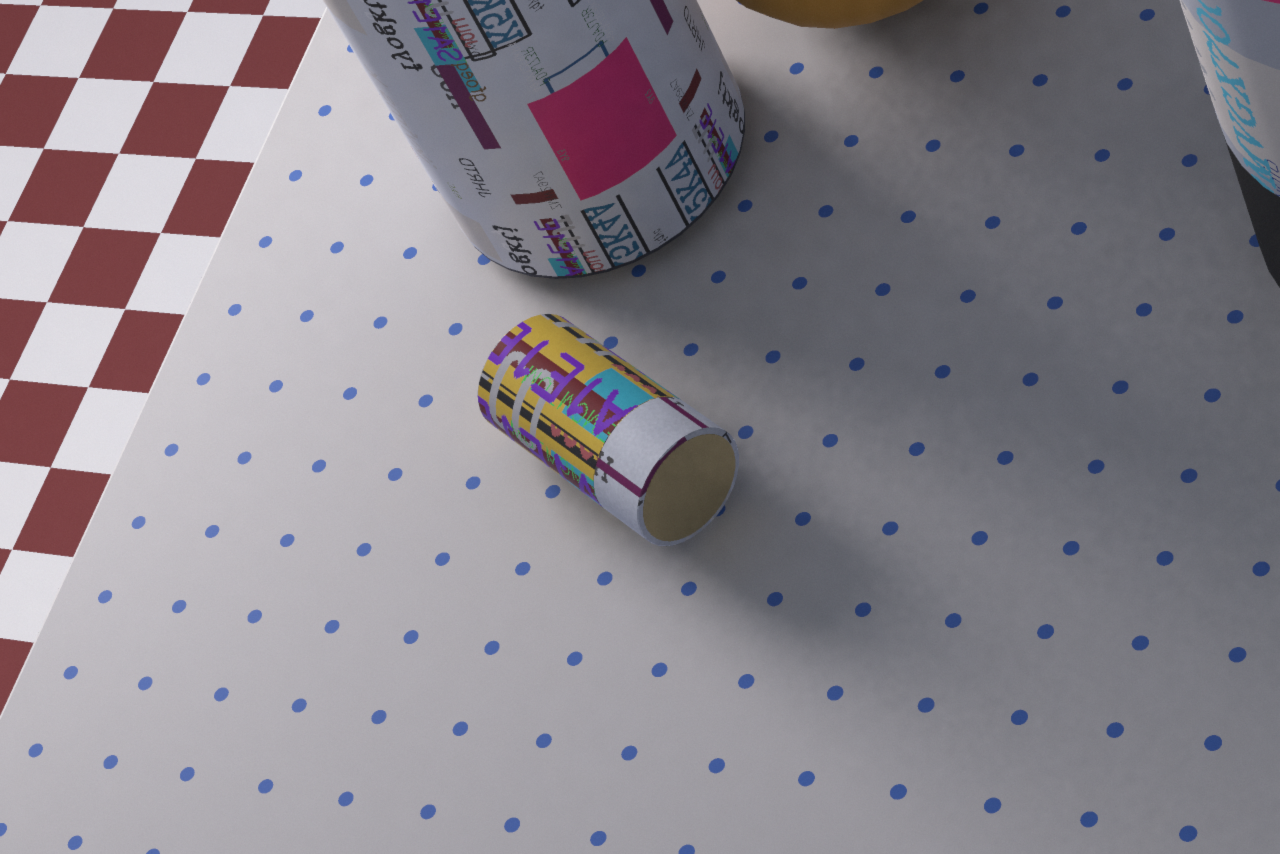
depth from camera for the battery at column 608, row 429
689 millimetres
Tell me the distance from the viewpoint to the spot at column 785, row 227.
737 millimetres
Depth of the spot at column 1238, row 123 from the viewer?
640 millimetres
What is the direct line distance between the spot at column 431, row 13 and the battery at column 608, row 429?
86 millimetres
Looking at this photo, what's the depth of the spot at column 669, row 130?
721 millimetres
Camera distance of the spot at column 431, row 13?
677 millimetres
If you measured straight from the spot at column 669, row 130 to the spot at column 667, row 471 with a ruler, what would you get?
78 millimetres
How far does the spot at column 535, row 132 sit from the spot at column 785, row 227?
62 millimetres
